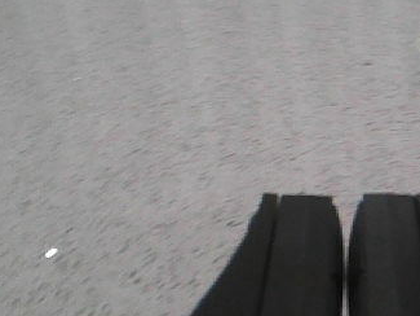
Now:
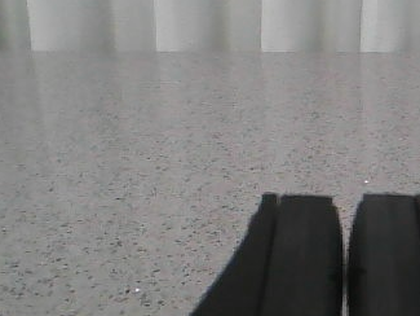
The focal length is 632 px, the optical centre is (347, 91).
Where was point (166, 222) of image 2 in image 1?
[75, 177]
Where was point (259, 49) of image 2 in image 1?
out of view
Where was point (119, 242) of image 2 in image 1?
[27, 207]
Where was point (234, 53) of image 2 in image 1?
out of view
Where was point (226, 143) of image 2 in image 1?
[135, 77]
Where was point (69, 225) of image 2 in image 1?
out of view
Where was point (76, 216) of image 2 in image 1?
out of view
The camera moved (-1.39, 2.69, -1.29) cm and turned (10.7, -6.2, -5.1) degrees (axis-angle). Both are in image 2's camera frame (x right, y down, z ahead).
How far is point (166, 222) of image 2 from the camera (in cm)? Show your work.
In image 1: (75, 177)
Lens distortion: small
Without the rotation = (75, 177) rotated by (-10.7, 6.2, 5.1) degrees = (132, 274)
Parallax in y = 274 - 222 = 52 px
Pixels from centre = 274 - 91 = 183 px
Depth = (focal length * move down - pixels from centre * move ahead) / parallax = (632 * 2.69 - 183 * (-1.29)) / 52 = (1700.08 - (-236.07)) / 52 = 1936.15 / 52 = 37.2 cm
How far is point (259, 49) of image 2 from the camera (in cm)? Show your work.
In image 1: out of view, so can't triangulate
Estimated depth ~ 81.4 cm
